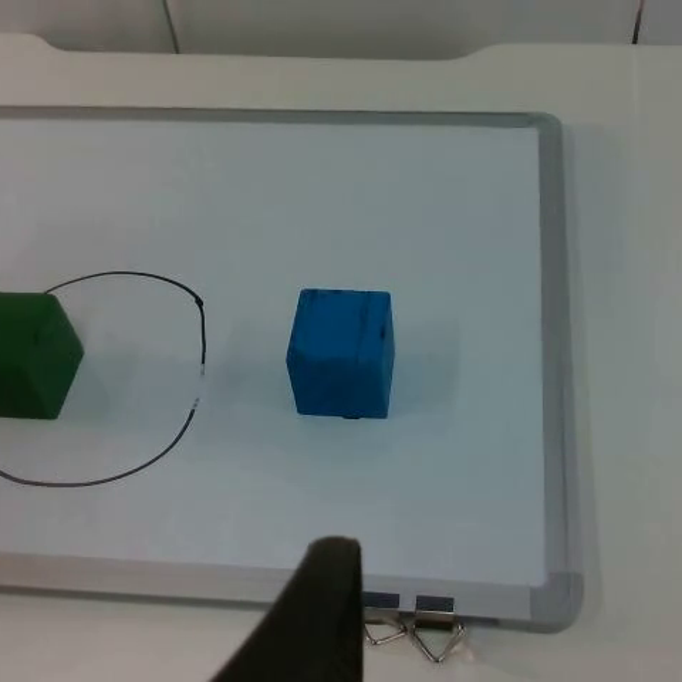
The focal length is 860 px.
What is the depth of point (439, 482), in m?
0.441
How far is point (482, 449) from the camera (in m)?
0.453
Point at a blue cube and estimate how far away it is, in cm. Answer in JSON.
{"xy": [340, 344], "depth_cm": 43.7}
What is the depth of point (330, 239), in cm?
56.3
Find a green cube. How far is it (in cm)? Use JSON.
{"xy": [12, 344], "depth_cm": 44.8}
